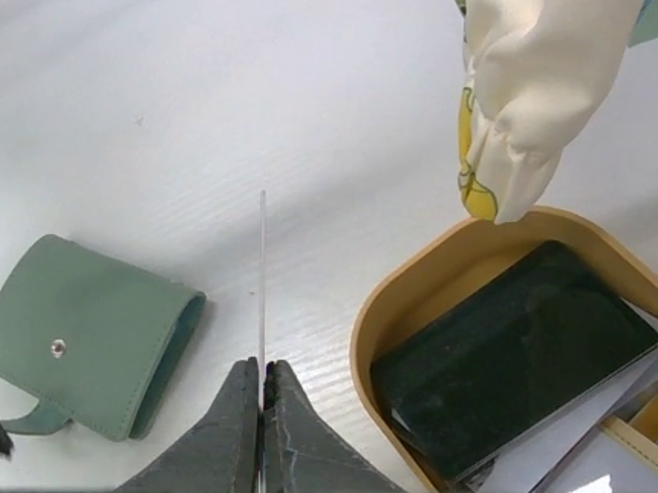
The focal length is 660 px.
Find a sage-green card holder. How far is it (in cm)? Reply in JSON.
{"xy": [89, 322], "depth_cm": 31.3}
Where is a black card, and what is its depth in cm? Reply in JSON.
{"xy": [536, 340], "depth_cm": 23.2}
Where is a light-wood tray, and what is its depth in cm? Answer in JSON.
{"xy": [473, 253], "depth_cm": 24.9}
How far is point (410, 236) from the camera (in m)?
0.29
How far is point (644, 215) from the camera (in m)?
0.26
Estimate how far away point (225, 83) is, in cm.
36.5
